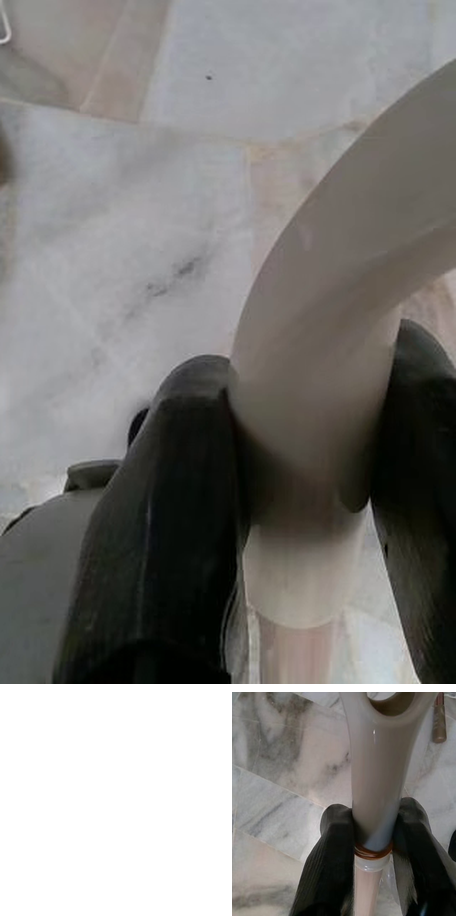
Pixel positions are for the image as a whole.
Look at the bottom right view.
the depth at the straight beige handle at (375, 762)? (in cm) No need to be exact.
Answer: 6
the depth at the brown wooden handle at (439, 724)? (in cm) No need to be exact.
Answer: 58
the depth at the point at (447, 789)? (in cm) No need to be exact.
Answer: 61
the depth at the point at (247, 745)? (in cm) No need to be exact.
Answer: 67
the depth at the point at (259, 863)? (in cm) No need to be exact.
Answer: 67
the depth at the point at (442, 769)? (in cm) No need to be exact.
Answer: 61
